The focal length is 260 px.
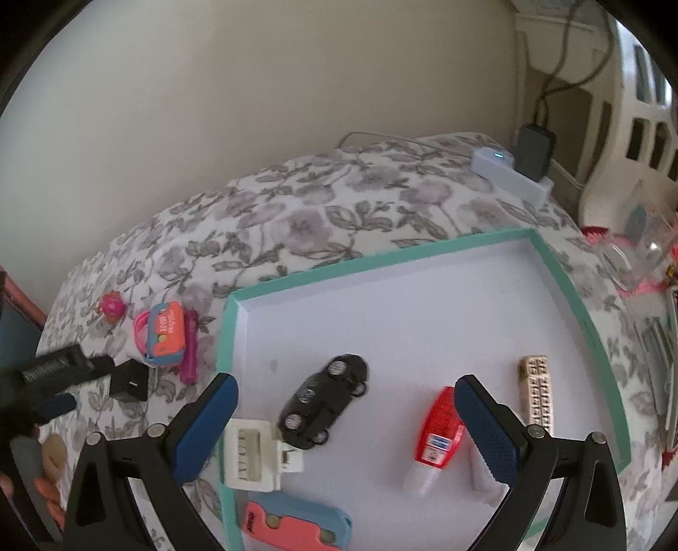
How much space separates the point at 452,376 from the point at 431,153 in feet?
1.110

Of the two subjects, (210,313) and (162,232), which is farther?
(162,232)

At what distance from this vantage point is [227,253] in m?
0.301

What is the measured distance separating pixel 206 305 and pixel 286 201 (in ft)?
0.574

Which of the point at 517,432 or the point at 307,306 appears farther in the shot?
the point at 307,306

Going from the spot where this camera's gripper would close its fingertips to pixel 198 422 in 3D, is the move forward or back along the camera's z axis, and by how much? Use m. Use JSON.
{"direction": "back", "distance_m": 0.059}

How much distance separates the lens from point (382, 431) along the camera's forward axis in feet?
0.528

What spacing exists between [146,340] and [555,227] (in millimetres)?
484

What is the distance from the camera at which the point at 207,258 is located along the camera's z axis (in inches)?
12.06

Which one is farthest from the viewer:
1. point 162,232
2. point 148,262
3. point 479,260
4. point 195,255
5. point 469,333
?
point 162,232

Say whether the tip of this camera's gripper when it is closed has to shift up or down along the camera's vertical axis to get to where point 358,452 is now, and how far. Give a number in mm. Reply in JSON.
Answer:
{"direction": "down", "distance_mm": 67}

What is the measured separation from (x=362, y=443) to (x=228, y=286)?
0.671 feet

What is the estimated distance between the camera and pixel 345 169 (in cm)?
35.2

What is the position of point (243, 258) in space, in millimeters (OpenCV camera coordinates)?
(-117, -47, 288)

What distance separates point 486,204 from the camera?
0.263m

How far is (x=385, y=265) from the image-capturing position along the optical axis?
8.53 inches

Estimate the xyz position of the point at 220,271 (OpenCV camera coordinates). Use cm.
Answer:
(-13.9, -3.1, 27.0)

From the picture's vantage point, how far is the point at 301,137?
40.8cm

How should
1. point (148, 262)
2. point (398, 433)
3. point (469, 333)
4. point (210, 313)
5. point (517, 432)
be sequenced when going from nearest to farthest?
point (517, 432) < point (398, 433) < point (469, 333) < point (210, 313) < point (148, 262)

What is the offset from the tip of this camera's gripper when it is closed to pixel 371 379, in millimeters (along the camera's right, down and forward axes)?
(19, 22, 54)

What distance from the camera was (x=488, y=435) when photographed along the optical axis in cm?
7.1

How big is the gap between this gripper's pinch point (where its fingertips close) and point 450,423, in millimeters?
75

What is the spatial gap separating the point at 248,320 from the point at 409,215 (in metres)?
0.201

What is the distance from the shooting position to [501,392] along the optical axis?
0.509 ft

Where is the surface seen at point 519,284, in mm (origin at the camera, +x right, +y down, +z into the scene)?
(160, -13, 198)

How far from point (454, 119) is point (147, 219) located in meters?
0.690

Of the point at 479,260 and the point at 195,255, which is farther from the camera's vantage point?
the point at 195,255
